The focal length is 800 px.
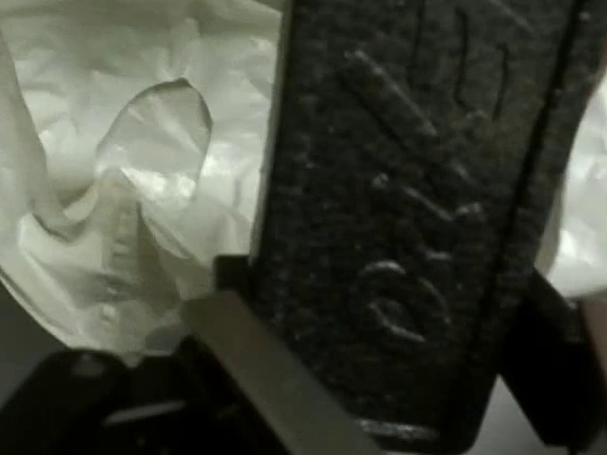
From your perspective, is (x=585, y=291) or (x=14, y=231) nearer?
(x=585, y=291)

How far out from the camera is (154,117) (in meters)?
0.295

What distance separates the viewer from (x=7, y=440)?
0.096 metres

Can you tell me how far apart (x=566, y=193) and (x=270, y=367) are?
0.423 ft

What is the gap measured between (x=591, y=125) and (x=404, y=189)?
0.096 m

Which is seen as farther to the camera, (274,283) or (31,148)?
(31,148)

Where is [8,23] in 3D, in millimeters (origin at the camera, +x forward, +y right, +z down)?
(261, -101, -70)

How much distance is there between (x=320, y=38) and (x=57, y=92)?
0.181 meters

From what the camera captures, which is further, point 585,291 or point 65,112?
point 65,112

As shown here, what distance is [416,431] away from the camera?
165mm

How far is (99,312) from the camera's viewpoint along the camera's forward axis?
0.973ft

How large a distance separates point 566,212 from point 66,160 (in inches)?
6.86

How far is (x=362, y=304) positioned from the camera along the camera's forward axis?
151mm

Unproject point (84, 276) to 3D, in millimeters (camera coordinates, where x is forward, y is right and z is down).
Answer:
(288, -81, 18)

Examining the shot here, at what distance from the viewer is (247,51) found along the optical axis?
29.3 centimetres

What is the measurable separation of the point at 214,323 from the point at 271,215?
26 mm

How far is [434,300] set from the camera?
153mm

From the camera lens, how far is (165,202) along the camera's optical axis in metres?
0.292

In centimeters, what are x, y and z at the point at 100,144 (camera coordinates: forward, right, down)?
(29.2, -7.6, -3.1)

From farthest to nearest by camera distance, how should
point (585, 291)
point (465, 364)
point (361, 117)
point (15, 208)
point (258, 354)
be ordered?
point (15, 208), point (585, 291), point (465, 364), point (361, 117), point (258, 354)

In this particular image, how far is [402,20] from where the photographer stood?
127 millimetres

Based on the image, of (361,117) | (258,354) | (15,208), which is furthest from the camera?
(15,208)

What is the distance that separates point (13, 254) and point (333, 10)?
188 mm
